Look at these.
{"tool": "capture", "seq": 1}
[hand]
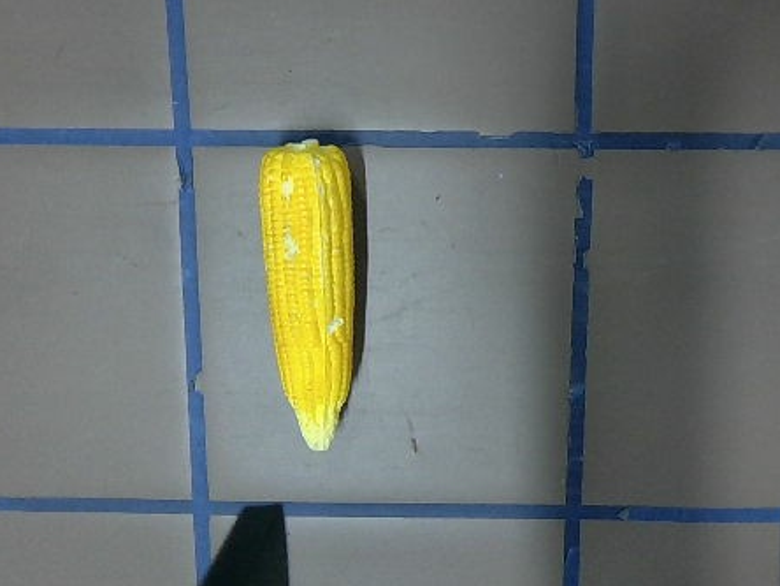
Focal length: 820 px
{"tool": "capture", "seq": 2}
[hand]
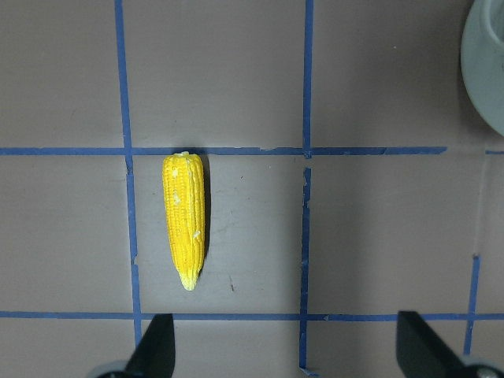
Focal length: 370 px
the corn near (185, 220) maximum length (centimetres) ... 16.1
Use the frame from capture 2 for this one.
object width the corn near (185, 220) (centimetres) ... 4.1
